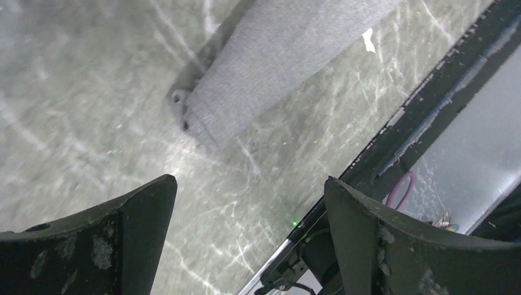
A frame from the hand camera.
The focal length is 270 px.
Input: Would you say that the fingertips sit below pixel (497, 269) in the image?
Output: No
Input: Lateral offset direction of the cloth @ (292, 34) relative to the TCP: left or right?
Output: Right
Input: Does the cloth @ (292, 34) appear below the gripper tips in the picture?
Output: No
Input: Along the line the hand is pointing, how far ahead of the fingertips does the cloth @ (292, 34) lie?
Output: Roughly 13.8 centimetres
